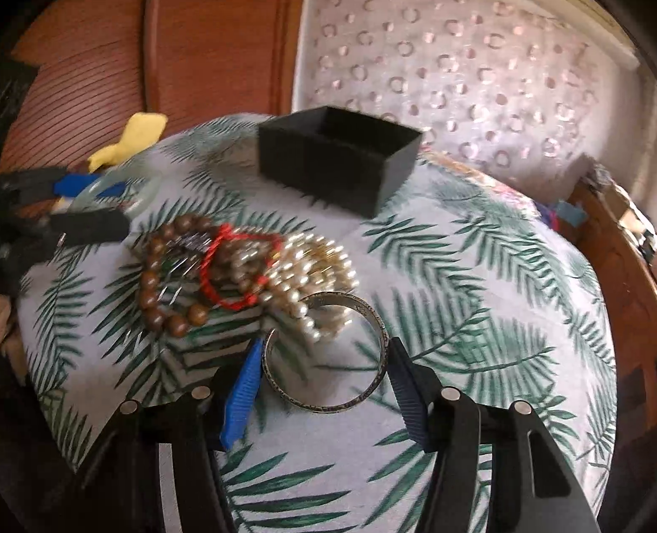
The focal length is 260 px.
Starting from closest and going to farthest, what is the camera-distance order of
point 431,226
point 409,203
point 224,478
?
point 224,478, point 431,226, point 409,203

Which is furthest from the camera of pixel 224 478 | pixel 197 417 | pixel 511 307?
pixel 511 307

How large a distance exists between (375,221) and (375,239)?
2.2cm

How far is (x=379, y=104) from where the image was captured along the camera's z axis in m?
1.766

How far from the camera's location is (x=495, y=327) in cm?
15.1

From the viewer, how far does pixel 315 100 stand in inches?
77.32

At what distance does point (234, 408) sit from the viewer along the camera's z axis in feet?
0.231

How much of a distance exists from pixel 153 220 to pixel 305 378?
0.188m

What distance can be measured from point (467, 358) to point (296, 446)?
0.109 meters

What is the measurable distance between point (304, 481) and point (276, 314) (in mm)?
92

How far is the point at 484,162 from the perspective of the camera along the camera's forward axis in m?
1.638

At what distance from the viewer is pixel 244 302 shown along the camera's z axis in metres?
0.128

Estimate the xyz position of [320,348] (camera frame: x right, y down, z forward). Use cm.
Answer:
(-0.4, 4.4, 13.3)

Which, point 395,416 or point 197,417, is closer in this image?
point 197,417

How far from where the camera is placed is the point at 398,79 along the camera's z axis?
1555 millimetres

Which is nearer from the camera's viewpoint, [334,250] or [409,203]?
[334,250]

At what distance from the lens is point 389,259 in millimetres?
183

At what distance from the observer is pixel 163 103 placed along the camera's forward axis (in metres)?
0.641

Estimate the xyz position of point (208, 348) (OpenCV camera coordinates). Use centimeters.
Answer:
(-6.5, 4.4, 12.4)

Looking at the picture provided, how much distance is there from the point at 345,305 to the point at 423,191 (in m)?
0.188

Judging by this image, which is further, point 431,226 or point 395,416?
point 431,226

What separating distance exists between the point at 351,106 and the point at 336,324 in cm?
222.8

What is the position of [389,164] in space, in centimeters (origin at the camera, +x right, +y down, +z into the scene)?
(4.6, -7.7, 18.0)
